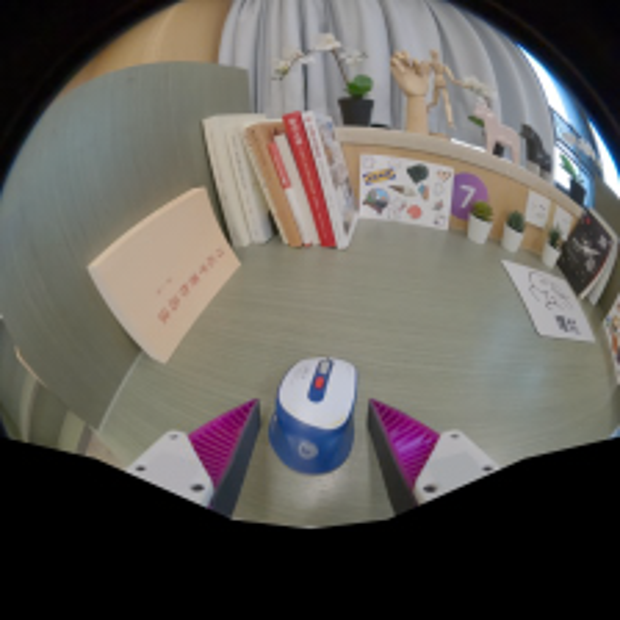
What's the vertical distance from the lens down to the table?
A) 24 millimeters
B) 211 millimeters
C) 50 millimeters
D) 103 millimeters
B
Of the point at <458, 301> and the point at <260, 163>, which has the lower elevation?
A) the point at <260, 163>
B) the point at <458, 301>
B
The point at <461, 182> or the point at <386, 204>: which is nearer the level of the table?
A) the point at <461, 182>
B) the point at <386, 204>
B
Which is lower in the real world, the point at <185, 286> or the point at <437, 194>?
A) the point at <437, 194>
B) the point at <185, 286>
B
